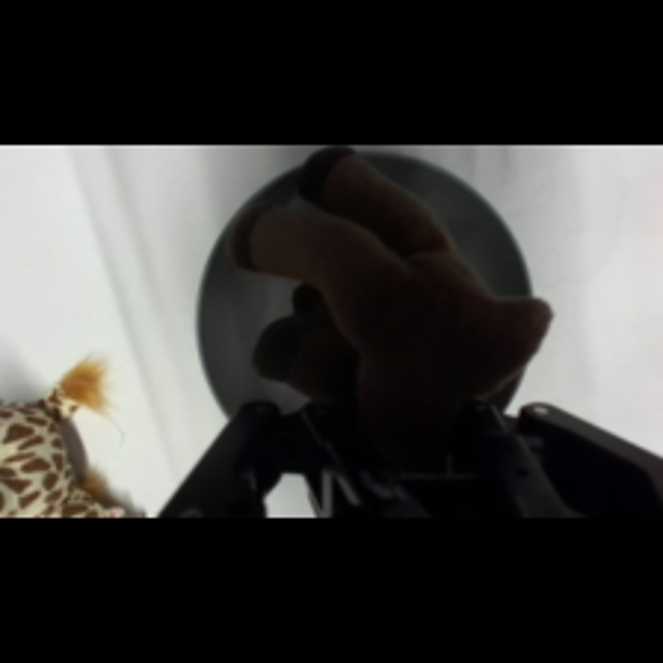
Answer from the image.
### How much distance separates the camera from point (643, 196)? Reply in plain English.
Looking through the camera, point (643, 196) is about 24.3 centimeters away.

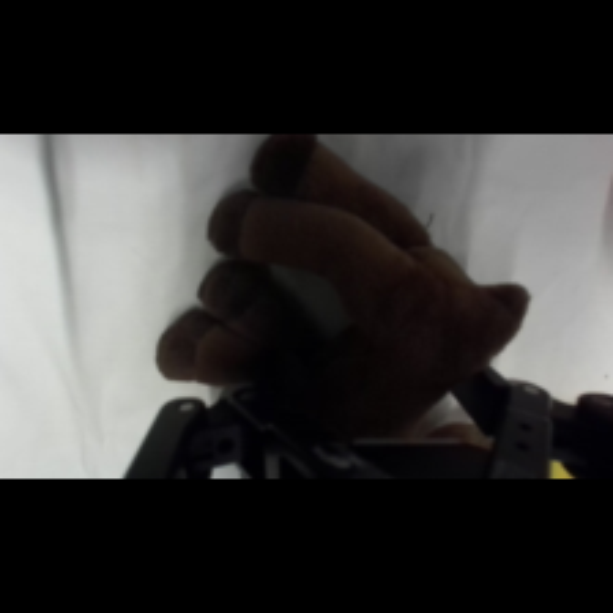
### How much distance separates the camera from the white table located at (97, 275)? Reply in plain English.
Looking through the camera, the white table located at (97, 275) is about 15.6 centimeters away.

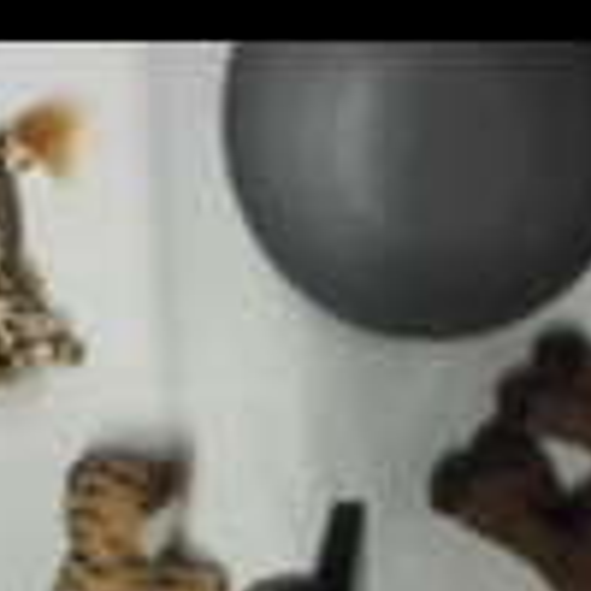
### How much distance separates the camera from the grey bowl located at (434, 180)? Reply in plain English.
Looking through the camera, the grey bowl located at (434, 180) is about 36.8 centimeters away.

